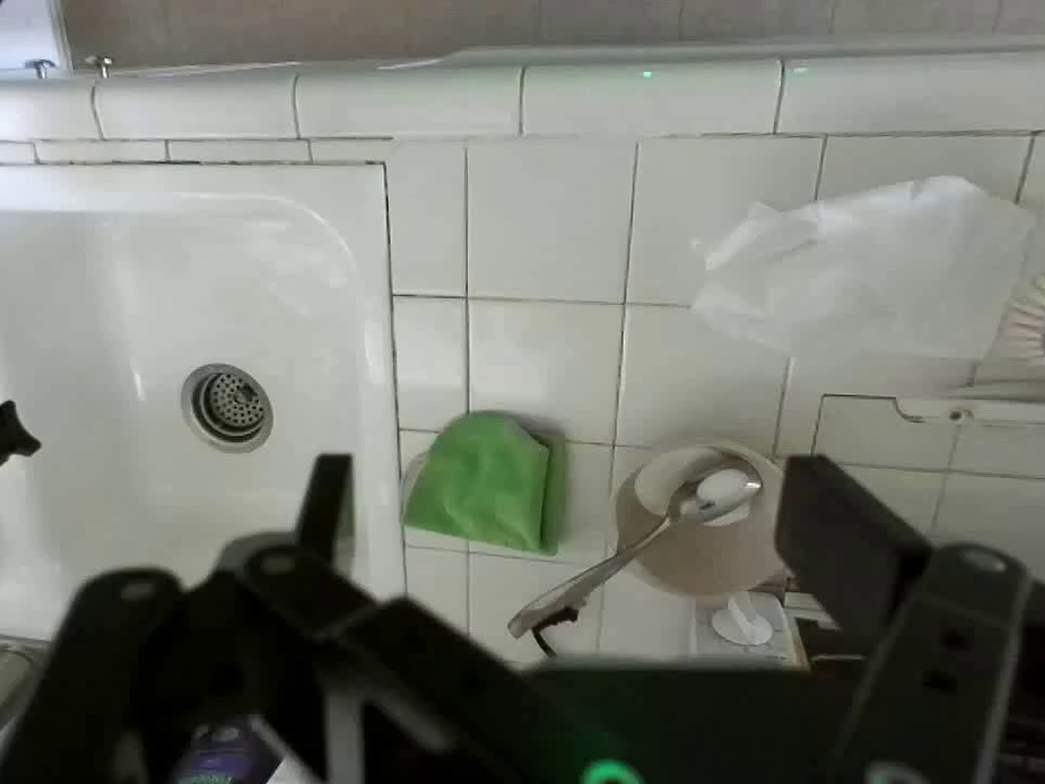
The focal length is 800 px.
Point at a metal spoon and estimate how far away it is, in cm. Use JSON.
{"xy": [695, 510], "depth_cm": 56.9}
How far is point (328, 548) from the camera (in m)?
0.12
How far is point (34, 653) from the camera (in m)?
0.83
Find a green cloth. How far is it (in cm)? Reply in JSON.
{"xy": [487, 497], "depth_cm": 62.1}
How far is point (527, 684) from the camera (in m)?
0.09
